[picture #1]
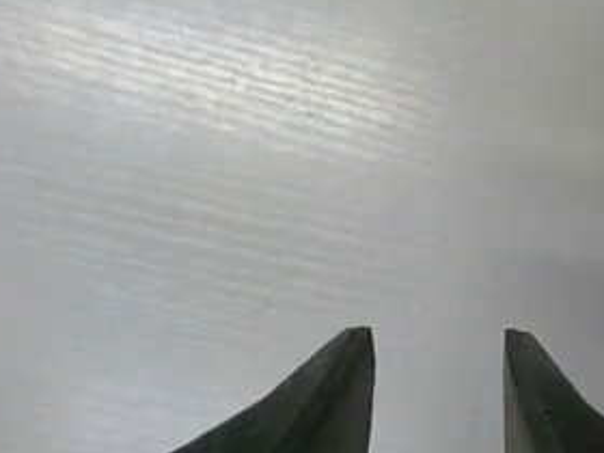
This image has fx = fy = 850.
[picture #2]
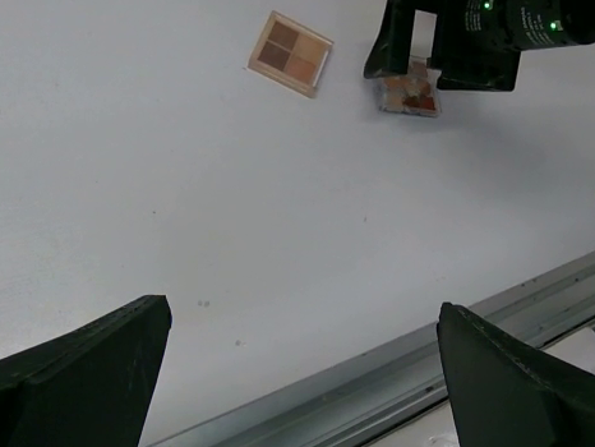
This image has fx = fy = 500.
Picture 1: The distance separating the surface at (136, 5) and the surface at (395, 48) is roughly 71 millimeters.
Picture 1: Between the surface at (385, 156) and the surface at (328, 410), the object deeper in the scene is the surface at (385, 156).
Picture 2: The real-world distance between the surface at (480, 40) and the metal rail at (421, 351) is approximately 261 millimeters.
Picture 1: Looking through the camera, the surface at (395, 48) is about 228 millimeters away.
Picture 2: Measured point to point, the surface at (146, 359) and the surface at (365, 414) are 311 millimeters apart.
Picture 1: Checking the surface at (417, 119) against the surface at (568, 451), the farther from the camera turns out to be the surface at (417, 119).
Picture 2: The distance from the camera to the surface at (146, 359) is 132 millimeters.
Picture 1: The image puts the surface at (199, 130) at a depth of 244 millimeters.
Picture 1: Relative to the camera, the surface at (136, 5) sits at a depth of 243 millimeters.
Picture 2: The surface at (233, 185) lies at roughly 429 millimeters from the camera.
